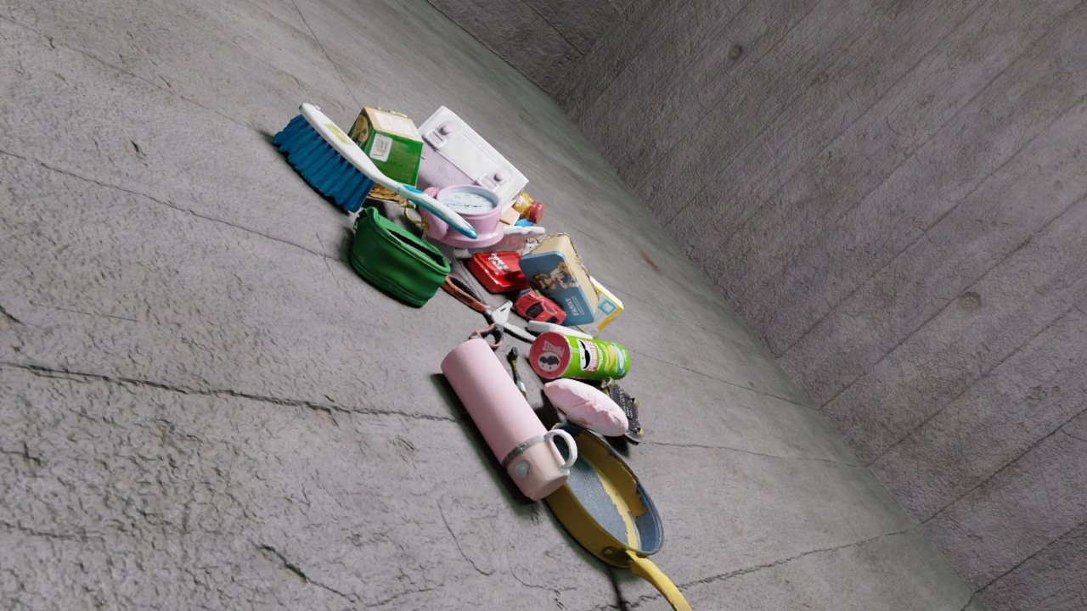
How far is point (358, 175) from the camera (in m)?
1.040
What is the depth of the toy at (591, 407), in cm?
108.4
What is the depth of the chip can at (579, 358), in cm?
126.1
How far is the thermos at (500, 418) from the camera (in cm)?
90.7
